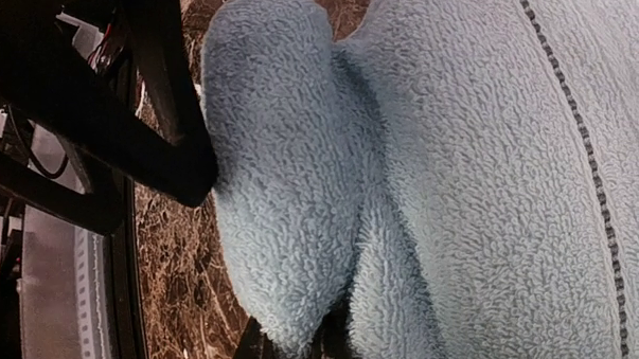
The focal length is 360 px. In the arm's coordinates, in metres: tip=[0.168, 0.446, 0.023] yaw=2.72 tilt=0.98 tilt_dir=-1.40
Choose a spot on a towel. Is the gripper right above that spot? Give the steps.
Towel: at (430, 167)
Spot straight below the gripper: (291, 328)
Gap right in the picture ~ 0.041 m
Gap up in the picture ~ 0.041 m
Picture right, in the arm's axes = (cos(yaw), sin(yaw)) = (cos(2.72), sin(2.72)) = (-0.912, 0.409)
Picture up, in the arm's axes = (-sin(yaw), cos(yaw)) = (-0.409, -0.912)
Move = gap right * picture right + gap up * picture up = 0.041 * (-0.912, 0.409) + 0.041 * (-0.409, -0.912) = (-0.054, -0.021) m
New position = tip + move = (0.168, 0.446) + (-0.054, -0.021) = (0.114, 0.425) m
Length of the move = sqrt((-0.054)**2 + (-0.021)**2) = 0.058 m
Lined up (within 0.02 m)? 0.058 >= 0.02, so no
